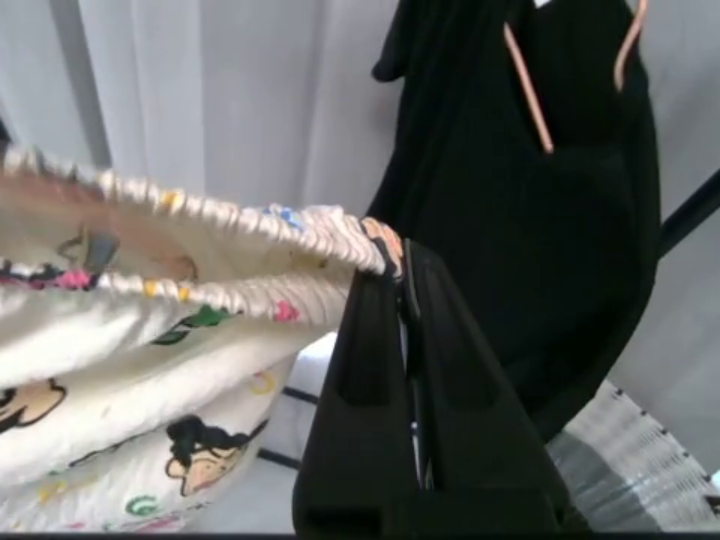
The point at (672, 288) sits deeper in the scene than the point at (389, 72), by 20.4 cm.
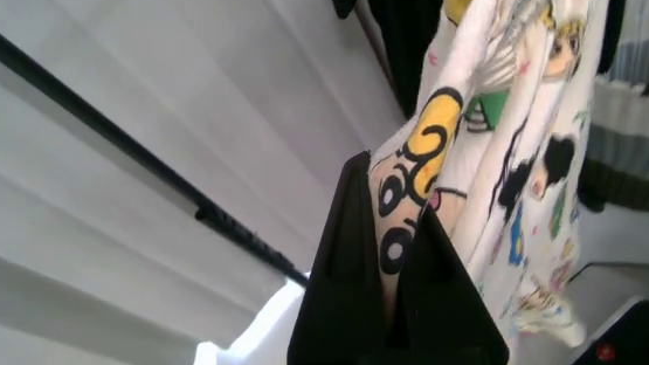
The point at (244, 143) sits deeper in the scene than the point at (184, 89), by 12.4 cm.
